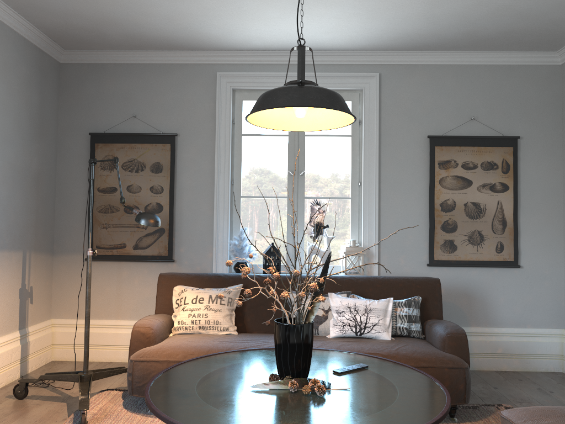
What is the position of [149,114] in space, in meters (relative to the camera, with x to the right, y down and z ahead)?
(-1.19, -0.85, 4.39)

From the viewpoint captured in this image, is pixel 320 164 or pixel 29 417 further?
pixel 320 164

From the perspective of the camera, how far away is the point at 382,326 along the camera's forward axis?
10.8ft

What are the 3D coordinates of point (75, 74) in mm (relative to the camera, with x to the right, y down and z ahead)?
(-1869, -1217, 4427)

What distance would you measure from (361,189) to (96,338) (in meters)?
2.67

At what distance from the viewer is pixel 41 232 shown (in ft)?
13.6

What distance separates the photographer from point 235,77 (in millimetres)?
4356

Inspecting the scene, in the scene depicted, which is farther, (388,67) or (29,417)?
(388,67)

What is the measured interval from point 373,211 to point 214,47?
1980mm

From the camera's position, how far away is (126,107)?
14.4 ft

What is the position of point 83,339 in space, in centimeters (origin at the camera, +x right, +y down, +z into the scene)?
(-174, 114, 427)

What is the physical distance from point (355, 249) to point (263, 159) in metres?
1.14

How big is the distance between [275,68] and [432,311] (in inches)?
96.3

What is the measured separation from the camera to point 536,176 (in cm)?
426

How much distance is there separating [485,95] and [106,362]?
159 inches

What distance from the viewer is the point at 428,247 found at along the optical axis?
4236 millimetres

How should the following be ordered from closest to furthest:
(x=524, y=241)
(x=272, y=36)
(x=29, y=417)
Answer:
1. (x=29, y=417)
2. (x=272, y=36)
3. (x=524, y=241)

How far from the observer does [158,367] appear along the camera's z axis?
2961 mm

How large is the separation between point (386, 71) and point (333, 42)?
1.90ft

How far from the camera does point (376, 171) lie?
14.0 feet

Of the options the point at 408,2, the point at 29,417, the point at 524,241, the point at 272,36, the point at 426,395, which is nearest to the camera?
the point at 426,395

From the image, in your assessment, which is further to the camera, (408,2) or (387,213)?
(387,213)

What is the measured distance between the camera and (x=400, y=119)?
4319 millimetres
